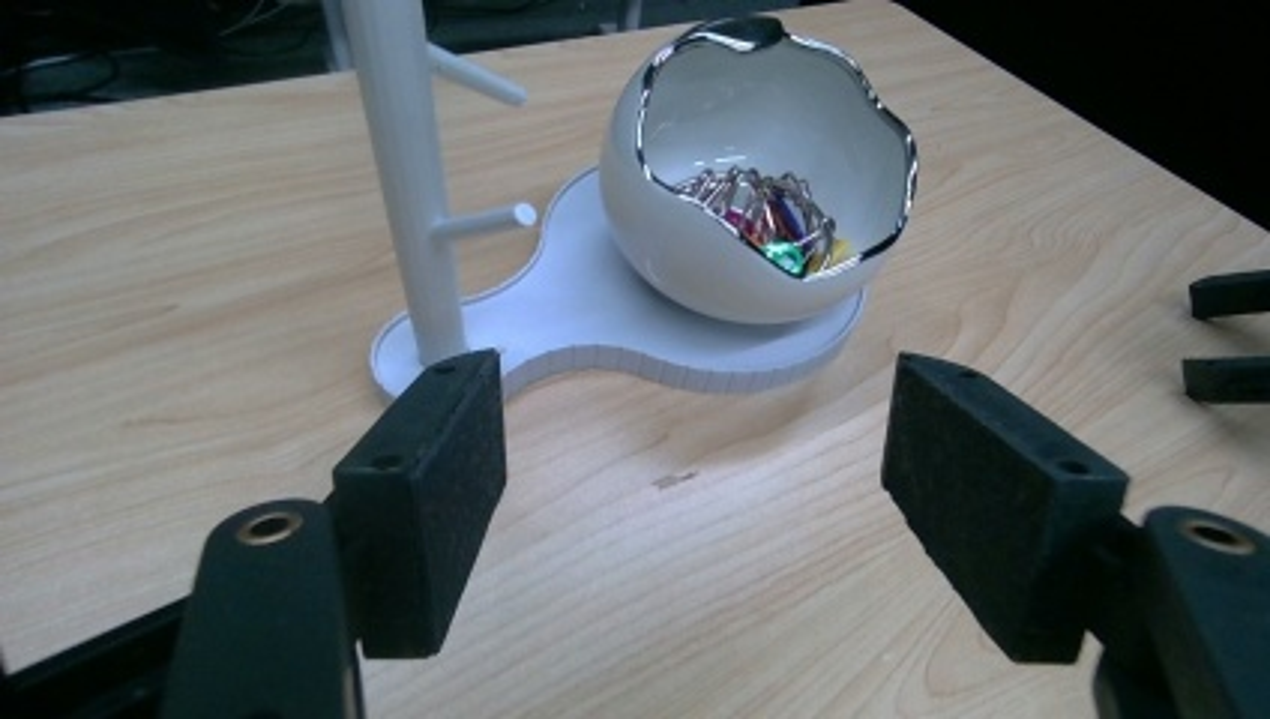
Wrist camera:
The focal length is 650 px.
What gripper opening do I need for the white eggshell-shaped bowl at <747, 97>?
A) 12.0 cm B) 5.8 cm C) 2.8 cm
A) 12.0 cm
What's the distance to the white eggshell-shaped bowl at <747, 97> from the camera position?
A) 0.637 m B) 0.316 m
B) 0.316 m
